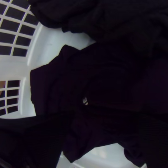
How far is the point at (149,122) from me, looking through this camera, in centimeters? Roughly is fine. 7 centimeters
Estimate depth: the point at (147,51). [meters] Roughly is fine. 0.09 meters
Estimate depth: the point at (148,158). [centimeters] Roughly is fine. 6 centimeters
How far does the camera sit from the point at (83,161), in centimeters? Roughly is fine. 20 centimeters
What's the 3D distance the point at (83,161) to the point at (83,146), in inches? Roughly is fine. 3 inches
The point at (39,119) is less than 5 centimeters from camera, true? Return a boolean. false
